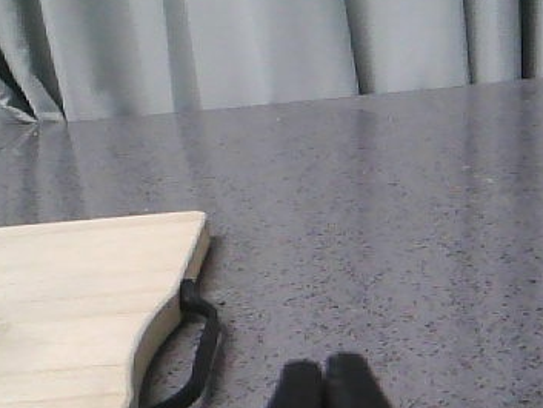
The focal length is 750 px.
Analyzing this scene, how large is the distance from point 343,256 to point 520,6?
0.441 metres

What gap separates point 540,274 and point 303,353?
0.123 metres

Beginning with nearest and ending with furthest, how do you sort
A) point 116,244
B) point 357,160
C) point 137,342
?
1. point 137,342
2. point 116,244
3. point 357,160

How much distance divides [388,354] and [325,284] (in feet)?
0.244

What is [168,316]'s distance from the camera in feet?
1.112

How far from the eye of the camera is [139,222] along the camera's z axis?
0.431m

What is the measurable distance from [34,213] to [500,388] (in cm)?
35.7

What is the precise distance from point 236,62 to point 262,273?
41.0cm

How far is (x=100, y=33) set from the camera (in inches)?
29.63

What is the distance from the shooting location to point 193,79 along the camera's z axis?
2.563ft

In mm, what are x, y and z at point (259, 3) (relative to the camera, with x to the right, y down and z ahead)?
(-11, -188, 714)

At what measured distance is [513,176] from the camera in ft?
1.579

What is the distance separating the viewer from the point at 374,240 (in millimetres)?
411

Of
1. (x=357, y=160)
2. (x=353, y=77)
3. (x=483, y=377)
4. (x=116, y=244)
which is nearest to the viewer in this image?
(x=483, y=377)

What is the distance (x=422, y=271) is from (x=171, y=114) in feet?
1.452

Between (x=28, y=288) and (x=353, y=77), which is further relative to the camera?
(x=353, y=77)

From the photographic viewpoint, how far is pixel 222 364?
0.314 m

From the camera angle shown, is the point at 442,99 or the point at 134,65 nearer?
the point at 442,99

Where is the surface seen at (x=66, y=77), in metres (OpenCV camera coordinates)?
(-0.199, -0.123, 0.758)

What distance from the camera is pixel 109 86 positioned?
0.772 meters

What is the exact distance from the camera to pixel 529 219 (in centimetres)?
41.2

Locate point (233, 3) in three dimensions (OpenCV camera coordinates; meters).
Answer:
(-0.037, -0.194, 0.740)
